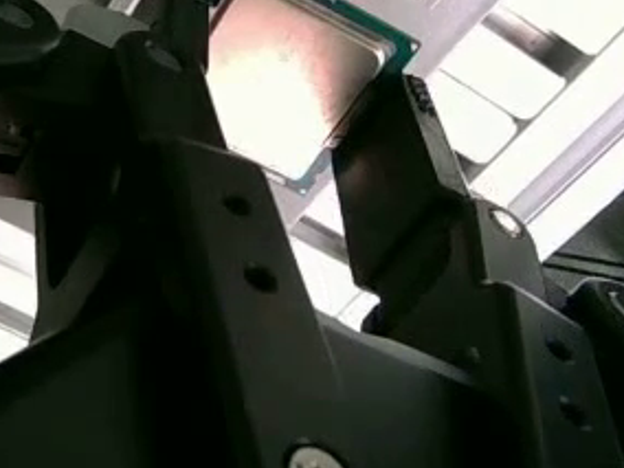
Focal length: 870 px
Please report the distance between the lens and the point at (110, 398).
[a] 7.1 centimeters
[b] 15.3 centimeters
a

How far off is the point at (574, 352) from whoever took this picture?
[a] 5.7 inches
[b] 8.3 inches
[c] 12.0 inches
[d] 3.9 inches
d

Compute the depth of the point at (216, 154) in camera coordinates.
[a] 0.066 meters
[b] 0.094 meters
b

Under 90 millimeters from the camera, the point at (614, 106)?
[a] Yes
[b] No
b

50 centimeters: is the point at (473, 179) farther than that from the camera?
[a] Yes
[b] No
b

